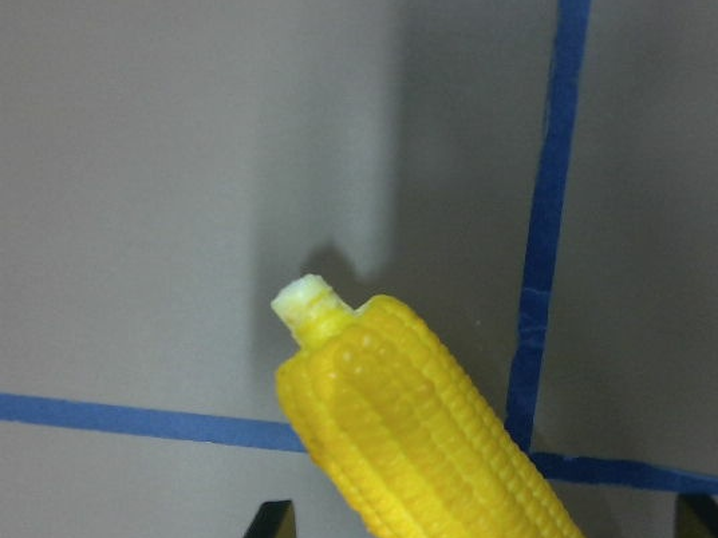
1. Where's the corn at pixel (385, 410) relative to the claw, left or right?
My answer: left.
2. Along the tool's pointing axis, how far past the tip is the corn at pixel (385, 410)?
Roughly 0.011 metres ahead of the tips.
